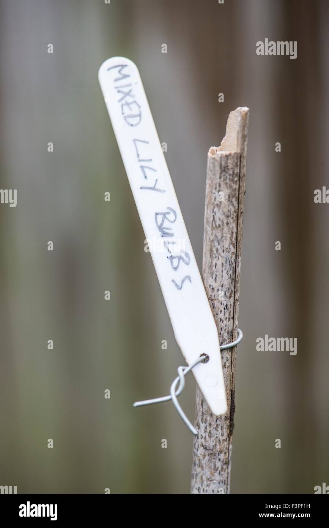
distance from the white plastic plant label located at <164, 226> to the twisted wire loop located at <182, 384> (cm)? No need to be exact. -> It's about 5 centimetres.
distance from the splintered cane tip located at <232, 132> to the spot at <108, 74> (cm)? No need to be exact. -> It's about 4 centimetres.
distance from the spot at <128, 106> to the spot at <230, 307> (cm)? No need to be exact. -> It's about 8 centimetres.
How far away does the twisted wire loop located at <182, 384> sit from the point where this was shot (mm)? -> About 170 millimetres.
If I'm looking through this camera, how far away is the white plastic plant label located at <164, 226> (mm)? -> Its depth is about 177 millimetres.
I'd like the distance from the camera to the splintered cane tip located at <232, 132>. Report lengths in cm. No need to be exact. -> Its depth is about 18 centimetres.
